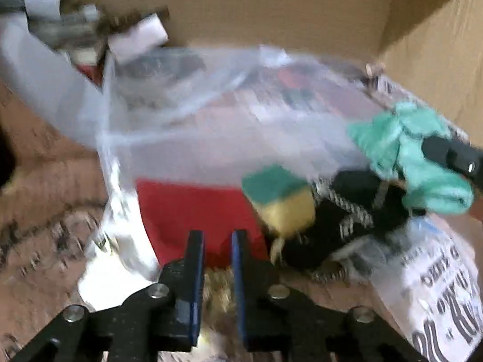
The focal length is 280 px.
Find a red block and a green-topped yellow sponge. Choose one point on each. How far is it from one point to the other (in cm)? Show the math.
Red block: at (193, 211), depth: about 15.3 cm
Green-topped yellow sponge: at (279, 202), depth: about 15.5 cm
Difference in the image plane: about 4.9 cm
Depth difference = 15.5 - 15.3 = 0.2 cm
Straight-line distance = sqrt(difference in the image plane^2 + depth difference^2) = sqrt(4.9^2 + 0.2^2) = 4.9 cm
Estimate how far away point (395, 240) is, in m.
0.169
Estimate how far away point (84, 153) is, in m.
0.243
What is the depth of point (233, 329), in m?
0.147
